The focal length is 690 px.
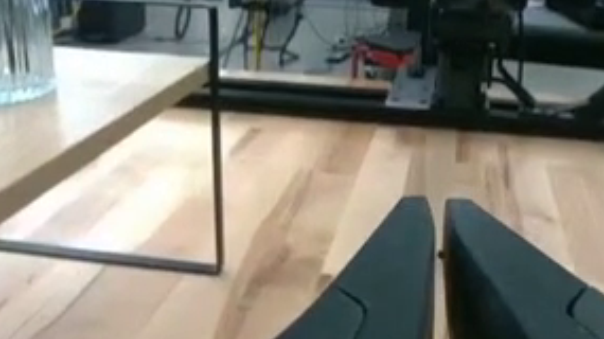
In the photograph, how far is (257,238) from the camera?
510 mm

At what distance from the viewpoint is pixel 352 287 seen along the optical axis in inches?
2.98

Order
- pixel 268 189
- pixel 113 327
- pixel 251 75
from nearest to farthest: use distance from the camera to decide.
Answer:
pixel 113 327 → pixel 268 189 → pixel 251 75

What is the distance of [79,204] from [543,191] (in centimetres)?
38.4

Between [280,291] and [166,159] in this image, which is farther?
[166,159]

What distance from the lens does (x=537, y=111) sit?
72.6 centimetres

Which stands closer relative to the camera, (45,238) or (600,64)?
(45,238)

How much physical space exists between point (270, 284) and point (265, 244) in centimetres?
5.5

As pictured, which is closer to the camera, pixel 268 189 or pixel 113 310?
pixel 113 310

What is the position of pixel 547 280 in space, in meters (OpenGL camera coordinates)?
(0.027, -0.012, -0.075)

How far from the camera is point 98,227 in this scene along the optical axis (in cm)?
52.5

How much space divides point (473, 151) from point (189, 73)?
0.363m

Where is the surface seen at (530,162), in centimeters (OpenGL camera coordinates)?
(22.2, 0.7, -64.8)

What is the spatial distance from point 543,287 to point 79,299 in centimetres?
40.8

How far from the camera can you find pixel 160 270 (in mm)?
473

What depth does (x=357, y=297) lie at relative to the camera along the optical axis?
0.240 feet

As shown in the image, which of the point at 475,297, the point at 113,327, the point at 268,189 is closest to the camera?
the point at 475,297

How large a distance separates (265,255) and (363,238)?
0.239 feet

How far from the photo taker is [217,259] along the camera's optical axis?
46.8 cm

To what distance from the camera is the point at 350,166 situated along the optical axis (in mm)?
634

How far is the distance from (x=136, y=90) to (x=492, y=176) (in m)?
0.365

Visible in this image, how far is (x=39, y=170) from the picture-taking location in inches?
10.50

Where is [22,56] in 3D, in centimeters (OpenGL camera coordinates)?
(-13.0, 5.4, -33.3)
